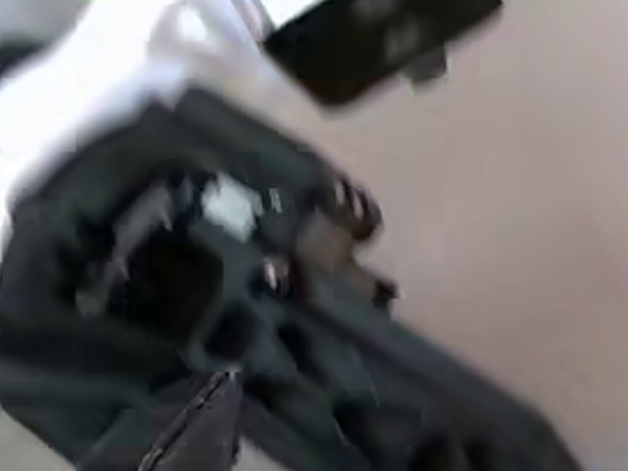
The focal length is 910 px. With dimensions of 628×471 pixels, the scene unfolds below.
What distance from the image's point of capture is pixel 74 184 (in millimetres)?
140

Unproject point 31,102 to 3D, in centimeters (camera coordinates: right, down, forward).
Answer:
(-4.3, -2.0, 14.6)

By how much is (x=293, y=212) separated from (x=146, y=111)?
2.7cm

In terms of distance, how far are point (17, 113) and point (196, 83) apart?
2.8cm

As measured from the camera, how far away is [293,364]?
0.442 feet

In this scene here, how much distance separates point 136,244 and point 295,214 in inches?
0.98

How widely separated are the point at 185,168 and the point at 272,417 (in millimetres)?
39

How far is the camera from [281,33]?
140mm

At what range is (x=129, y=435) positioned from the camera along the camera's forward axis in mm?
88

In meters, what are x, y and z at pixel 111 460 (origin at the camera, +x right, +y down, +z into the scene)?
(-0.018, 0.020, 0.084)

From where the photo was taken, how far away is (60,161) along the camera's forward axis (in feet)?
0.466

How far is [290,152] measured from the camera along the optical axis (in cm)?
14.0

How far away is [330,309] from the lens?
0.135 metres

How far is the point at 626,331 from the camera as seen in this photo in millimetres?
222

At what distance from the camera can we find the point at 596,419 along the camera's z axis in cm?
20.2

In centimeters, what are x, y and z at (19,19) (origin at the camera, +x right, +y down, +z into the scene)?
(-5.0, -3.7, 16.3)
